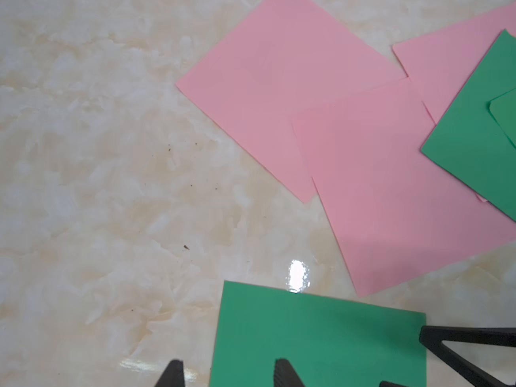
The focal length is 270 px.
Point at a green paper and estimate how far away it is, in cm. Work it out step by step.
Pixel: (348, 345)
Edges: (211, 374), (425, 376)
Size in the image = √((425 − 211)² + (376 − 374)²) = 214 px
Real size ≈ 18.8 cm
Depth = focal length × real size / size in the image = 270 × 18.8 / 214 = 23.7 cm
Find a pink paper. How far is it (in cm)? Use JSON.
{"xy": [290, 60], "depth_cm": 30.1}
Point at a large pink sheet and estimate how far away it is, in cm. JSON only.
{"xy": [441, 57], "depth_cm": 30.4}
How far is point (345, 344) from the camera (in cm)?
23.7
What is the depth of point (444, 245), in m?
0.259
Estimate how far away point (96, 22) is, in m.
0.311
